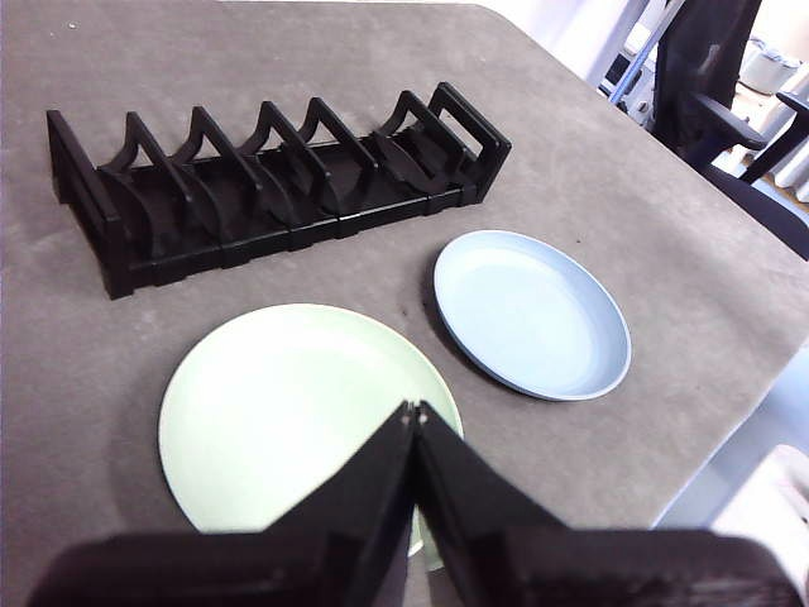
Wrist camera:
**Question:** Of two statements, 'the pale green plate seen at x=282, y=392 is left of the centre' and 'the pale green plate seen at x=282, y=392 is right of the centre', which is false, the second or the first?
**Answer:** The second

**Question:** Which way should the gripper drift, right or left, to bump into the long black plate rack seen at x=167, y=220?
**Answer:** Left

